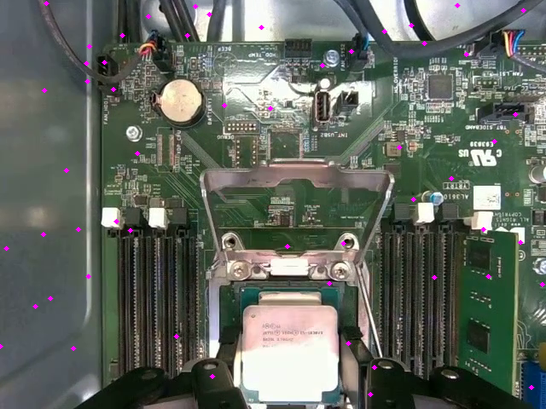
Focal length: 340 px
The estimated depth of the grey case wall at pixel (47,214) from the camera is 12.9 centimetres.
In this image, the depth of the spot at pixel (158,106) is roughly 15.6 centimetres.
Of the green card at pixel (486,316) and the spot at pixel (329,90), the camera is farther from the spot at pixel (329,90).
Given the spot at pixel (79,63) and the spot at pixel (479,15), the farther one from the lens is the spot at pixel (479,15).
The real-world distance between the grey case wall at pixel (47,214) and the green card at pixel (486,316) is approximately 18.0 centimetres.
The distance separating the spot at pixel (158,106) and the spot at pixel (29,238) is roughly 7.6 centimetres.
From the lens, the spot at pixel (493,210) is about 16.0 centimetres away.
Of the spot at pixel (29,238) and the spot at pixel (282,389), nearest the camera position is the spot at pixel (29,238).
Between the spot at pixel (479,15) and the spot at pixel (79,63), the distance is 19.3 centimetres.
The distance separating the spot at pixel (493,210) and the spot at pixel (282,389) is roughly 13.0 centimetres.
